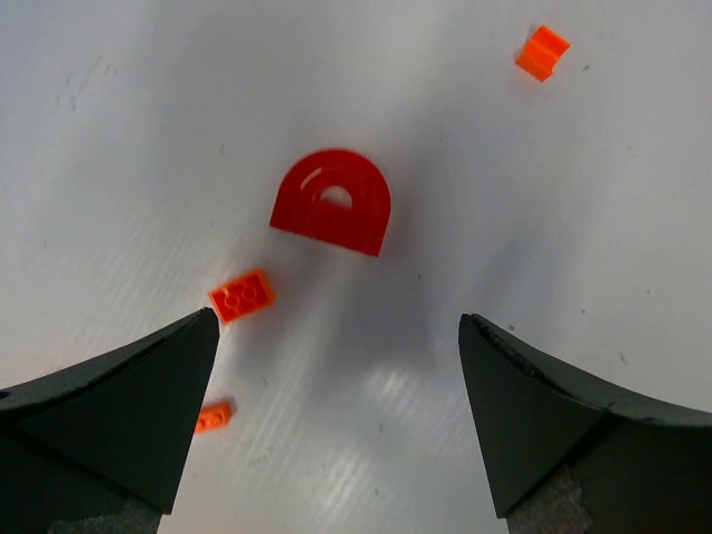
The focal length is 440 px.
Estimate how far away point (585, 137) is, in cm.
20.0
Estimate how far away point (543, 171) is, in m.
0.200
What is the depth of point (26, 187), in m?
0.187
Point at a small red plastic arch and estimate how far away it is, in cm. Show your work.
Position in the image: (303, 211)
Opposite edges: (282, 181), (389, 211)
Span in pixels = √((389 - 282)² + (211 - 181)²) = 111 px
True span ≈ 4.7 cm
Depth = focal length · true span / span in pixels = 440 · 4.7 / 111 = 18.6 cm
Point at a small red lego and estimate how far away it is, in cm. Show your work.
Position in the image: (248, 294)
Opposite edges: (234, 279), (249, 312)
Span in pixels = √((249 - 234)² + (312 - 279)²) = 36 px
True span ≈ 1.6 cm
Depth = focal length · true span / span in pixels = 440 · 1.6 / 36 = 19.6 cm
